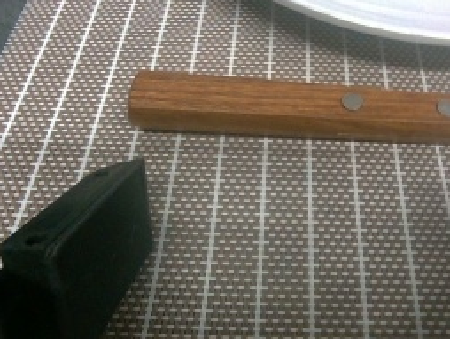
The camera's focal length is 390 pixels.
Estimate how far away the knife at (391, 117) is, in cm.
10.9
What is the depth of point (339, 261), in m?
0.098
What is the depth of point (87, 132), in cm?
11.4
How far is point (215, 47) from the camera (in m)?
0.131
